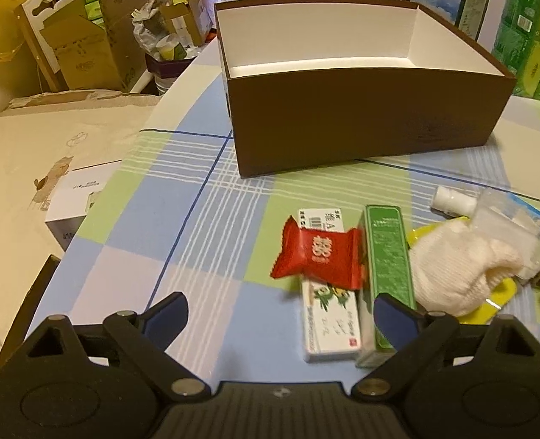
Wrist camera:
<question>From the camera's point of view, how much farther is pixel 519,127 than pixel 502,181?
(1) 0.067m (2) 0.015m (3) 0.141m (4) 0.032m</question>
<answer>(1) 0.067m</answer>
<question>Taking depth into account, what's the distance between pixel 481,96 and pixel 502,181?
(1) 0.121m (2) 0.082m (3) 0.180m (4) 0.055m</question>
<answer>(1) 0.121m</answer>
<question>What's the distance from my viewpoint to pixel 481,96?
(1) 0.063m (2) 0.030m (3) 0.282m (4) 0.133m</question>
<answer>(3) 0.282m</answer>
<question>Say whether pixel 282,192 is located less than 0.5m from the camera that shot this.
(1) Yes (2) No</question>
<answer>(1) Yes</answer>
<question>Tell me how far into the scene pixel 251,81 sits, measured from the camera.
(1) 0.159m (2) 0.236m</question>
<answer>(2) 0.236m</answer>
<question>Depth to pixel 202,306, please.
(1) 0.239m (2) 0.125m</question>
<answer>(1) 0.239m</answer>
